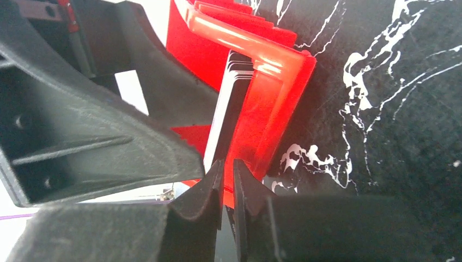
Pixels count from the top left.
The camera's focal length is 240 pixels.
* **forward reach from fingertips to the credit cards located at <226, 98>:** 2 centimetres.
